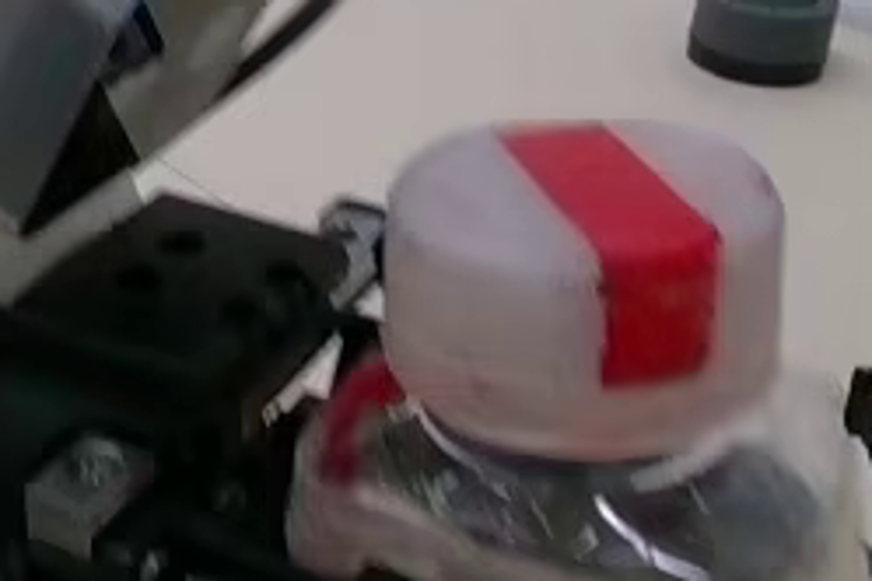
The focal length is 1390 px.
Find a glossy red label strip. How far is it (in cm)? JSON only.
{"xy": [660, 250], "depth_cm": 11.6}
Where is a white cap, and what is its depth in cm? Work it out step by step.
Location: (583, 271)
Opposite edges: (386, 290), (779, 290)
Apparent size = 779 - 386 = 393 px
Real size ~ 3.5 cm
Depth = focal length * real size / apparent size = 1390 * 3.5 / 393 = 12.4 cm
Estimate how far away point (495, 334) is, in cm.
12.1
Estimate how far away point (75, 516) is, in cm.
14.9
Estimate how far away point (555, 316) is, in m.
0.12
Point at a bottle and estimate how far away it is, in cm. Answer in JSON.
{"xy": [583, 446], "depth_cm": 12.5}
